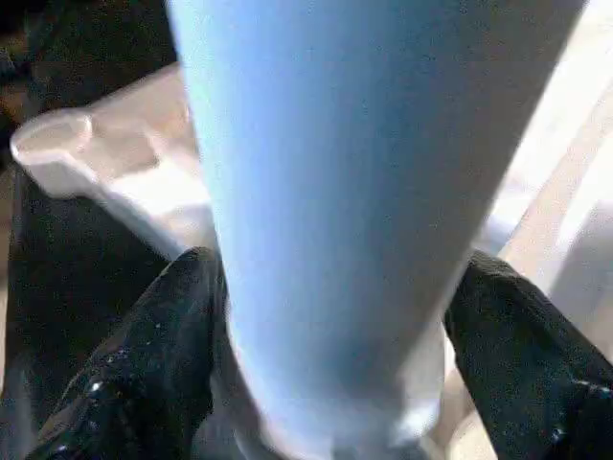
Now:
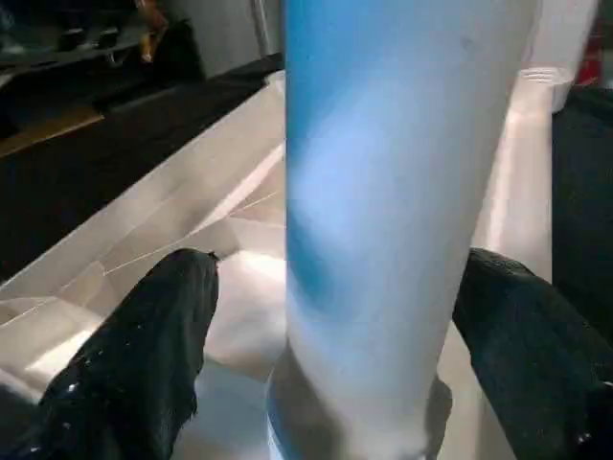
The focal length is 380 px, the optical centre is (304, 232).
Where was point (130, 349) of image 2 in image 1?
on the gripper
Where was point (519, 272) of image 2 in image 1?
on the gripper
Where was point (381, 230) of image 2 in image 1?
out of view
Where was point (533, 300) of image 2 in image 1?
on the gripper
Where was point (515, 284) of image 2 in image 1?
on the gripper
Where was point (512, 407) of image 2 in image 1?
on the gripper
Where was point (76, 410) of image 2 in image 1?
on the gripper
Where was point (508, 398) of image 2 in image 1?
on the gripper
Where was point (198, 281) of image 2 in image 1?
on the gripper
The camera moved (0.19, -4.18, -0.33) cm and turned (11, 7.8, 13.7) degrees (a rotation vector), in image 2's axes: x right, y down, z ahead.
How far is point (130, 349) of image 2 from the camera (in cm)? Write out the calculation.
Match in image 1: it moves with the camera, so can't triangulate
Depth by eye: about 6.3 cm
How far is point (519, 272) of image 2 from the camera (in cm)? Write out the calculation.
Match in image 1: it moves with the camera, so can't triangulate
Depth by eye: about 8.2 cm
